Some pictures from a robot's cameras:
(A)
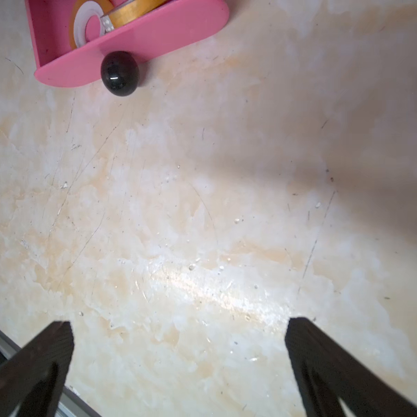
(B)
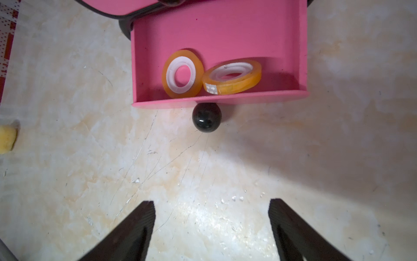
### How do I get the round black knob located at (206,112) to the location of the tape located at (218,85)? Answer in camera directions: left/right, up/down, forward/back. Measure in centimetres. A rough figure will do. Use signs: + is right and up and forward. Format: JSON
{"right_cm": 1, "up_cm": 2, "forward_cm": -2}

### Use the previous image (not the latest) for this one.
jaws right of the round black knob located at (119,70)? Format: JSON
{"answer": true}

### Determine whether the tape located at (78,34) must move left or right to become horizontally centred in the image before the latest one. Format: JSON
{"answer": "right"}

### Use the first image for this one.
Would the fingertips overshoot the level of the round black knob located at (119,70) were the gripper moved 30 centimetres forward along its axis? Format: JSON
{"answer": true}

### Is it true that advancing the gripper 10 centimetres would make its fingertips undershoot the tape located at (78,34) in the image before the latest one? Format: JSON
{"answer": true}

